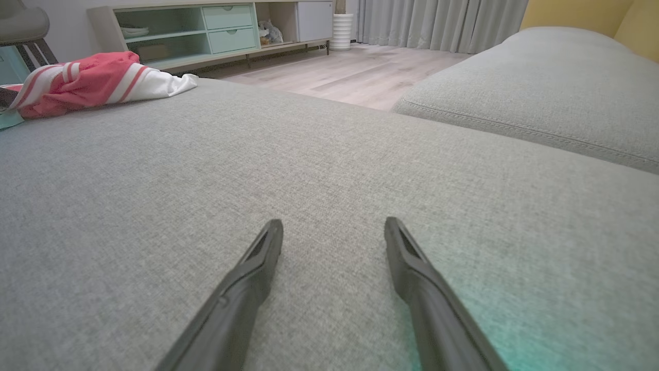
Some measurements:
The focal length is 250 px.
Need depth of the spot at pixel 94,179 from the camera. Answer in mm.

158 millimeters

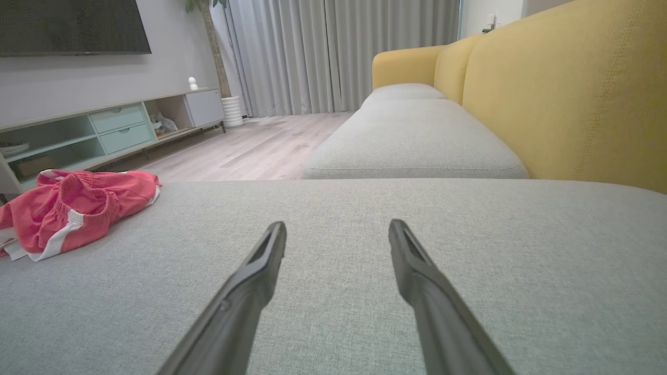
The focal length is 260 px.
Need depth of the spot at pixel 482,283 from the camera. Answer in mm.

218 millimeters

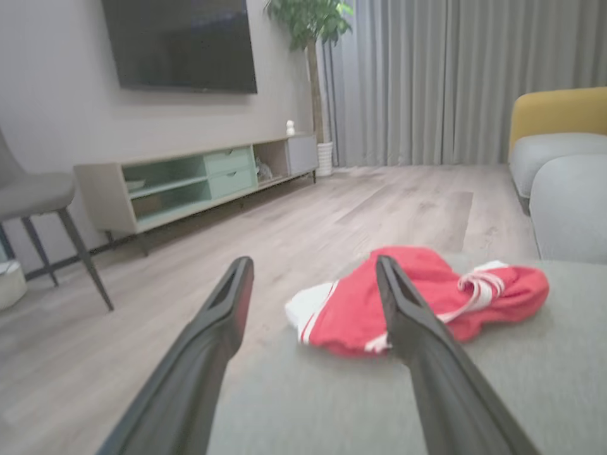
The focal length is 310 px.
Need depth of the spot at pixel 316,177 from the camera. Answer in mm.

3524 millimeters

